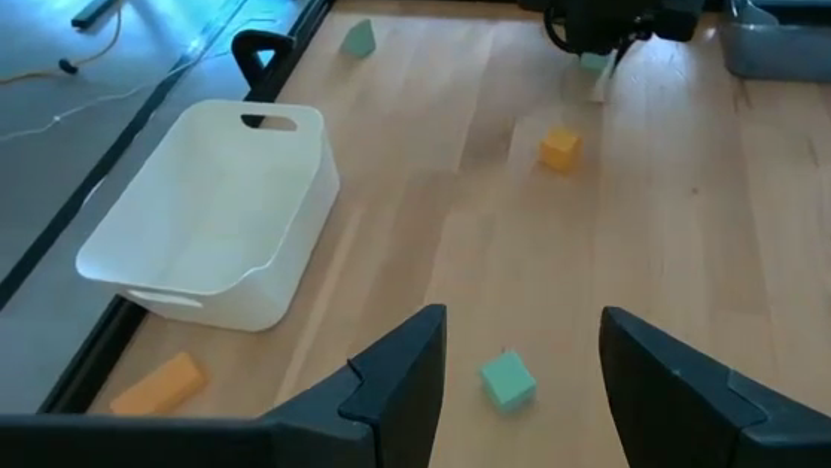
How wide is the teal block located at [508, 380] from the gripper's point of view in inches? Around 1.3 inches
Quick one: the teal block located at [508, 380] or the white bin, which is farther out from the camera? The white bin
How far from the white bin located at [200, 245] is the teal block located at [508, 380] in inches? Around 13.0 inches
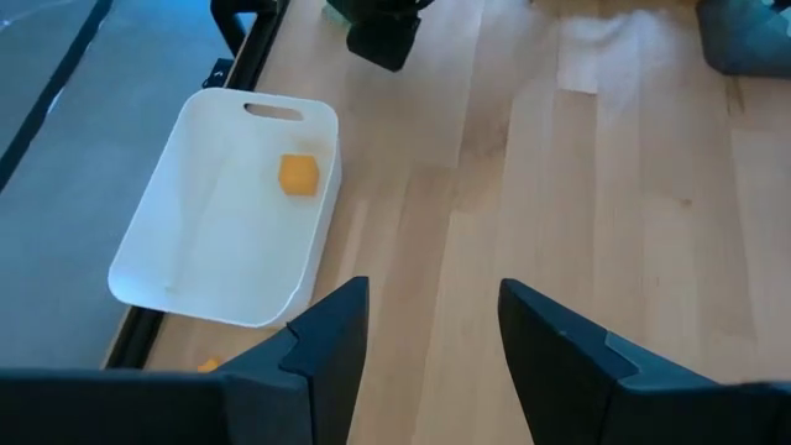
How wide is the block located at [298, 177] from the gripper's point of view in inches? Around 1.5 inches
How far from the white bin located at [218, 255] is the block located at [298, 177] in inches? Around 4.3 inches
